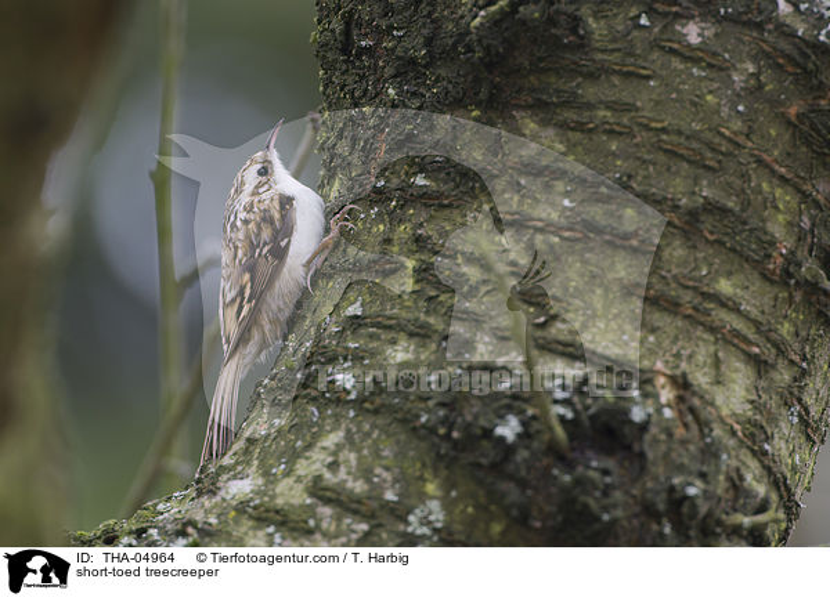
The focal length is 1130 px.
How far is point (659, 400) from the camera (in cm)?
26.3
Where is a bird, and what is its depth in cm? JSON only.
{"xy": [262, 272], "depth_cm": 39.9}
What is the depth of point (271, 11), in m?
0.55
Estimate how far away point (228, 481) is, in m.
0.28
